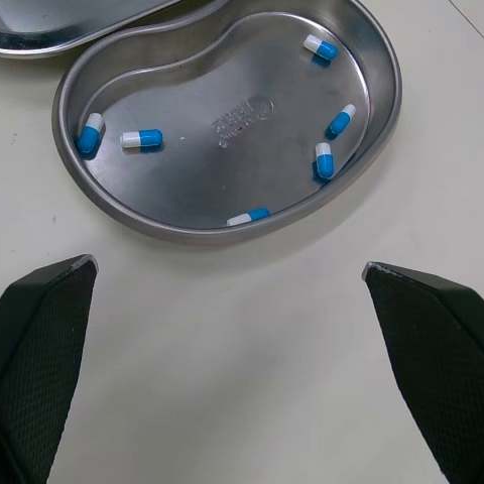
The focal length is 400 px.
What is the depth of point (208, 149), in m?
0.194
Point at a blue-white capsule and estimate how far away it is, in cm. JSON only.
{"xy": [325, 49], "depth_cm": 21.4}
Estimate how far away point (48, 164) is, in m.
0.177
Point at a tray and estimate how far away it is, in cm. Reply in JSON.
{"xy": [217, 66], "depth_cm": 20.6}
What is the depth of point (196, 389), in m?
0.153
